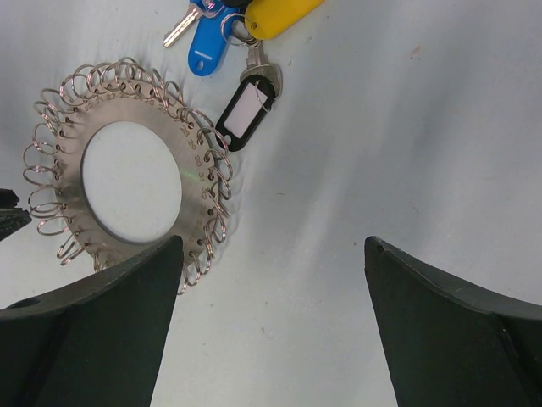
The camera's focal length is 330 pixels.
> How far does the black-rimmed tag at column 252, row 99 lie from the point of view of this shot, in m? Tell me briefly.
The depth is 0.193 m.
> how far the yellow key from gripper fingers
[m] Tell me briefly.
roughly 0.119 m
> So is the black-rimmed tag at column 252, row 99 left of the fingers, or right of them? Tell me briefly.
Going by the photo, left.
